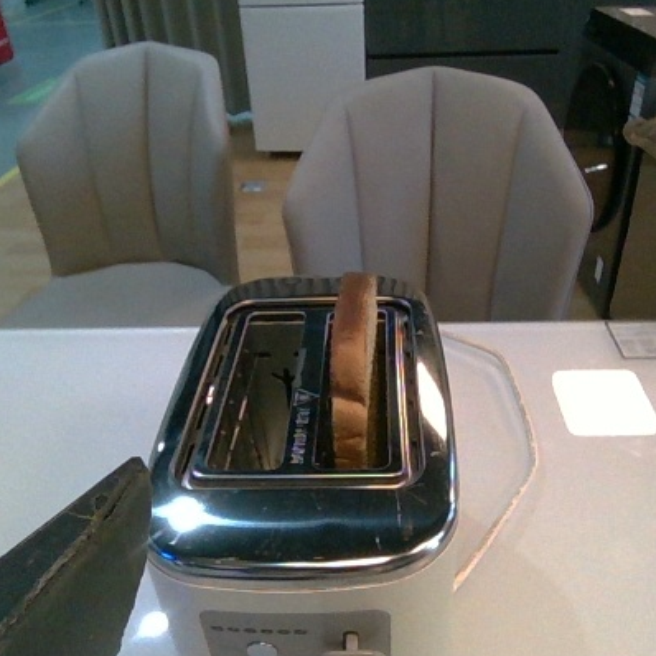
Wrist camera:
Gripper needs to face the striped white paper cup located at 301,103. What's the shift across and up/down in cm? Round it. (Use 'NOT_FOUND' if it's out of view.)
NOT_FOUND
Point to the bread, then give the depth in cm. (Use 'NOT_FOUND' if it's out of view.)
356,366, 33 centimetres
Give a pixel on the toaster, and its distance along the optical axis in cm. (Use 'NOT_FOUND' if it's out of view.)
310,594, 27 centimetres
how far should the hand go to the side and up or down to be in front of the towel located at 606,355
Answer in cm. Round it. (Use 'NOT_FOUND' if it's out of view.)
NOT_FOUND
